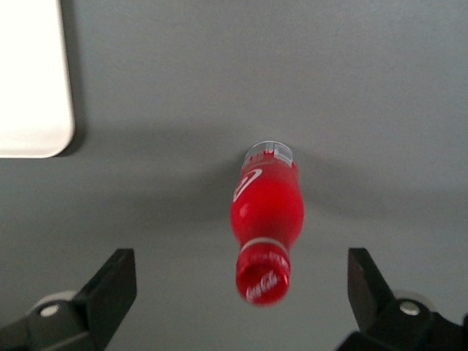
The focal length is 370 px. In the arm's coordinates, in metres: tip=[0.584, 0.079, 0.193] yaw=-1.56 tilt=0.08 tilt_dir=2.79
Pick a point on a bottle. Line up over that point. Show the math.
Bottle: at (268, 209)
Where the gripper would land: (250, 178)
Offset right in the image ≈ 0.012 m
Offset up in the image ≈ -0.010 m
Image right, in the arm's axes = (cos(yaw), sin(yaw)) = (cos(-1.56), sin(-1.56)) = (0.011, -1.000)
Image up, in the arm's axes = (-sin(yaw), cos(yaw)) = (1.000, 0.011)
Move = offset right * image right + offset up * image up = 0.012 * (0.011, -1.000) + (-0.010) * (1.000, 0.011) = (-0.010, -0.012) m
Target = tip + move = (0.584, 0.079) + (-0.010, -0.012) = (0.574, 0.067) m
Length of the move = sqrt((-0.010)^2 + (-0.012)^2) = 0.016 m
Lined up to begin with (within 0.02 m)? 0.016 < 0.02, so yes
